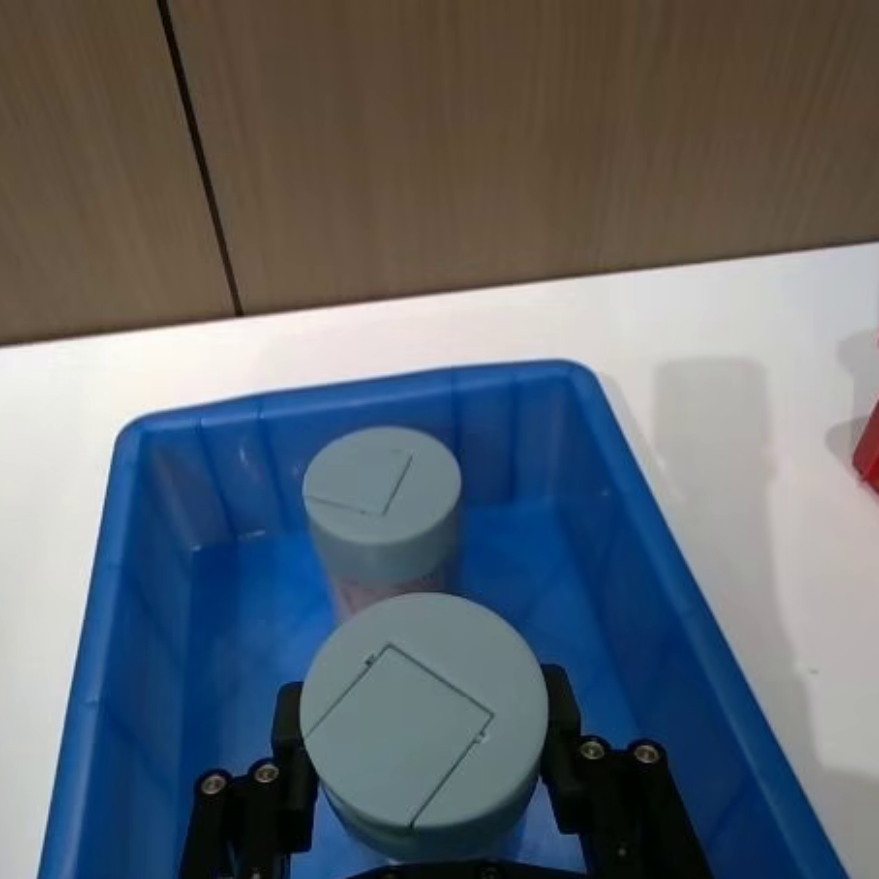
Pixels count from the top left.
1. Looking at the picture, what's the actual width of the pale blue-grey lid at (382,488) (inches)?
1.7
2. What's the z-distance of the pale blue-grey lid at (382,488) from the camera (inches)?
8.8
